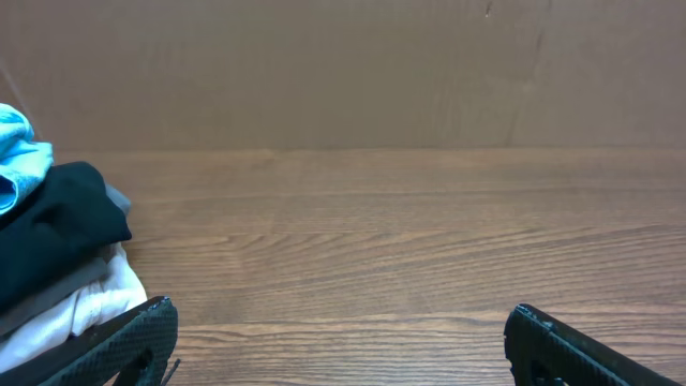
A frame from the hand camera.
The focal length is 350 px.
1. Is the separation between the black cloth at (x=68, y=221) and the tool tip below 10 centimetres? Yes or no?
no
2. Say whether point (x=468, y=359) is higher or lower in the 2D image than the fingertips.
Point (x=468, y=359) is lower in the 2D image.
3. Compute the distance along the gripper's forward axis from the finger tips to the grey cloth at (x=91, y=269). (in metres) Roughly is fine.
That'd be 0.14 metres.
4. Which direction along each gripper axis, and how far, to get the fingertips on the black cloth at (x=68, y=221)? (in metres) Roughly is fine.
The gripper should go 0.19 metres left, 0.05 metres down and 0.14 metres forward.
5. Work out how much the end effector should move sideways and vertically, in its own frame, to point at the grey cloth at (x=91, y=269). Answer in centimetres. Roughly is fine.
In gripper coordinates, pointing the fingers straight at the grey cloth at (x=91, y=269) calls for a shift of 20 centimetres left and 10 centimetres down.
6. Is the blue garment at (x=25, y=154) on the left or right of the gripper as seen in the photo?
Left!
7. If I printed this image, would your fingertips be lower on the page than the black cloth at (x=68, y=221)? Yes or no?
Yes.
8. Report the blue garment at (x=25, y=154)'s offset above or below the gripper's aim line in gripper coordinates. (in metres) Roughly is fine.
Shift 0.03 metres down.
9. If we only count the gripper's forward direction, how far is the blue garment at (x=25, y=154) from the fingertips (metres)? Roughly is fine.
Approximately 0.21 metres.
